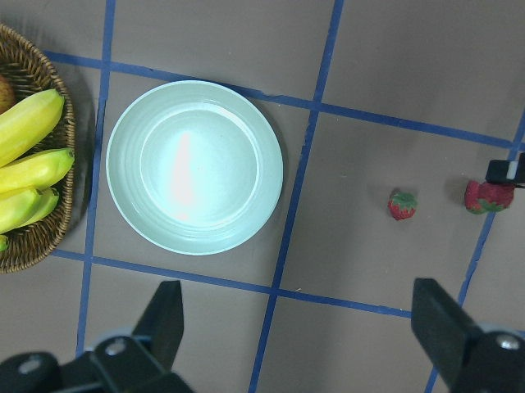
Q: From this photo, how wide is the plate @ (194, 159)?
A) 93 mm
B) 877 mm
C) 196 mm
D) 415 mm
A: C
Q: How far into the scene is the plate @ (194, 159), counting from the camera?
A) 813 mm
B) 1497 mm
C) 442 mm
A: C
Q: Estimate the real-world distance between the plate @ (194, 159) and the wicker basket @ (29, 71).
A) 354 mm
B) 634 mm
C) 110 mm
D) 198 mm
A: D
